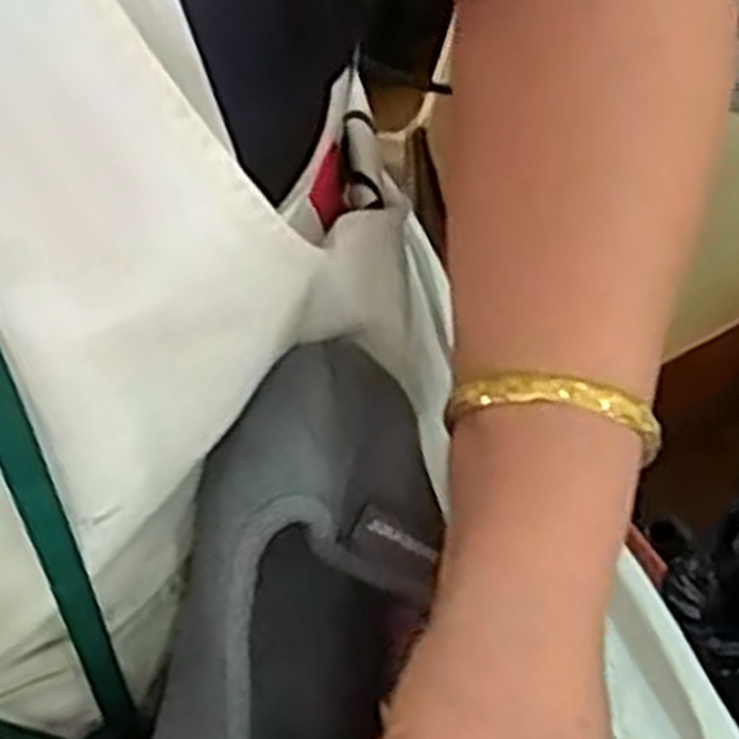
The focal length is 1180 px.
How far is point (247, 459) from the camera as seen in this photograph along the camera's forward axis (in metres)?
0.33

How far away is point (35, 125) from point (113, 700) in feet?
0.63

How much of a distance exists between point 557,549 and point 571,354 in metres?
0.05

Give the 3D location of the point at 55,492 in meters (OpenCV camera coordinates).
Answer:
(-0.072, 0.029, 0.278)

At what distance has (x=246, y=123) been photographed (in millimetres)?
241

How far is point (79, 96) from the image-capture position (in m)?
0.21

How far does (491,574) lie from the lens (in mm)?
288

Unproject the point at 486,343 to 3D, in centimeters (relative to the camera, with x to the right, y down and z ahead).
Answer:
(3.2, -0.7, 32.5)

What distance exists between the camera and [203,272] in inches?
9.95

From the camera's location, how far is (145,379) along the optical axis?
267 millimetres

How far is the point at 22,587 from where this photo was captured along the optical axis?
1.008ft

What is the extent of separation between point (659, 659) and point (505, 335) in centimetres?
13.0

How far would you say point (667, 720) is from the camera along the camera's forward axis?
0.36 m

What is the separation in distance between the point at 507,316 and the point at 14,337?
0.13 metres

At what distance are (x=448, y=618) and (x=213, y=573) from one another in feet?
0.23

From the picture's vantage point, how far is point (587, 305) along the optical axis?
1.012 ft

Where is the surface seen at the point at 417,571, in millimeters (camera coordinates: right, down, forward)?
(14, 60, 344)
